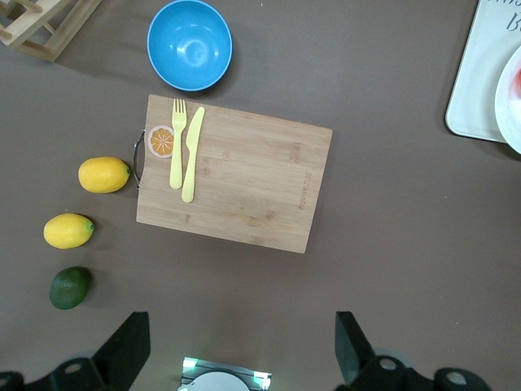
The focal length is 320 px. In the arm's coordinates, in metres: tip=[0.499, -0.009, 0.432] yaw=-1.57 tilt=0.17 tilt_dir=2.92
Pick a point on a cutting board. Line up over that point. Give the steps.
Cutting board: pixel (261, 163)
Where the gripper would land: (266, 174)
Offset right in the picture ≈ -0.008 m
Offset up in the picture ≈ 0.020 m
Picture right, in the arm's axes = (cos(yaw), sin(yaw)) = (cos(-1.57), sin(-1.57)) = (0.001, -1.000)
Picture up, in the arm's axes = (-sin(yaw), cos(yaw)) = (1.000, 0.001)
Move = offset right × picture right + offset up × picture up = -0.008 × (0.001, -1.000) + 0.020 × (1.000, 0.001) = (0.020, 0.008) m
Target = tip + move = (0.499, -0.009) + (0.020, 0.008) = (0.519, -0.001) m
Distance to move = √(0.020² + 0.008²) = 0.022 m
Already lined up (within 0.02 m)? 0.022 ≥ 0.02, so no
